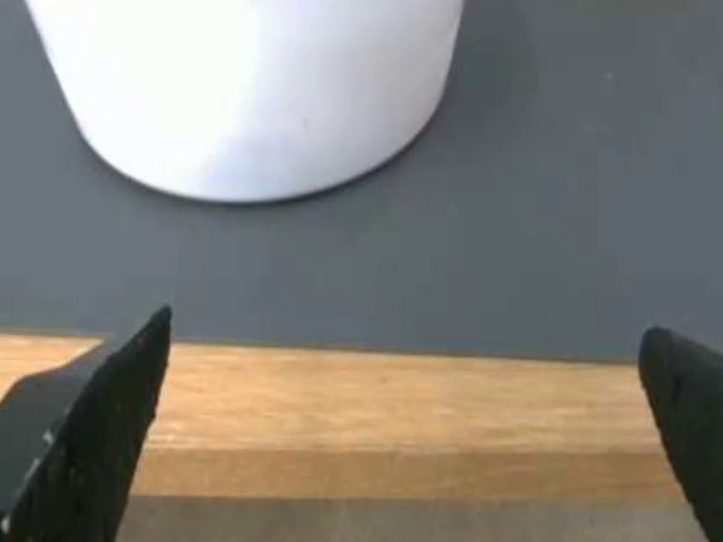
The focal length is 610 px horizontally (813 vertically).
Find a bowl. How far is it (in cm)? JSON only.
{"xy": [245, 55], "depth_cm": 21.3}
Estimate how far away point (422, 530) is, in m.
1.043
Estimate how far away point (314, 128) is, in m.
0.239
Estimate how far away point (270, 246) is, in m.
0.252
